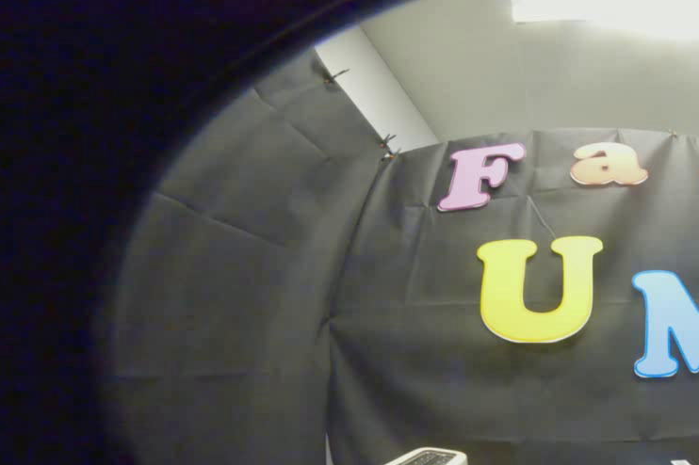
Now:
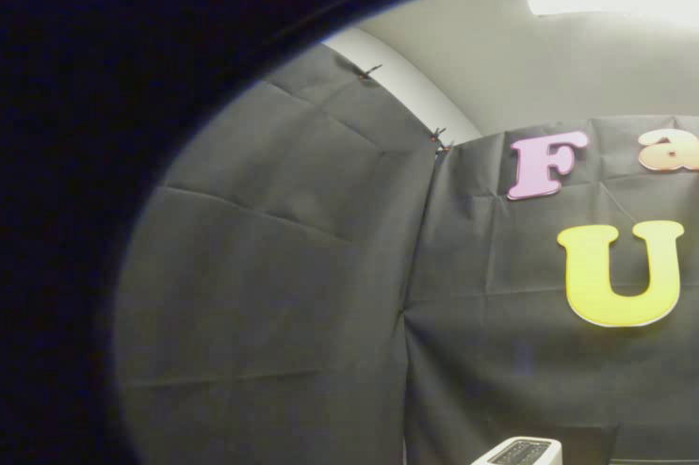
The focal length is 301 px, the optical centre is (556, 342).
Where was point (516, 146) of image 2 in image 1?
[455, 156]
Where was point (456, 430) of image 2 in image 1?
[372, 438]
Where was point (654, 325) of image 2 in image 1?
[564, 341]
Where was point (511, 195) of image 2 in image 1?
[441, 206]
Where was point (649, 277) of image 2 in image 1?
[562, 293]
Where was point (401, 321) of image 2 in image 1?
[326, 328]
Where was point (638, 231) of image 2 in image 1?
[556, 246]
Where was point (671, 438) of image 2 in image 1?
[568, 455]
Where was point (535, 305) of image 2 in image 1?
[452, 318]
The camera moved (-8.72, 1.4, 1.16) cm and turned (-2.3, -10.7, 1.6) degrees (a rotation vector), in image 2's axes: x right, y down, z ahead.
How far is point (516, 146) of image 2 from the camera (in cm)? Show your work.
In image 1: (455, 156)
Lens distortion: too large to triangulate
Depth by eye ≈ 98.3 cm
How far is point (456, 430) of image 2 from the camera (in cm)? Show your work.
In image 1: (372, 438)
Lens distortion: too large to triangulate
Depth by eye ≈ 84.5 cm
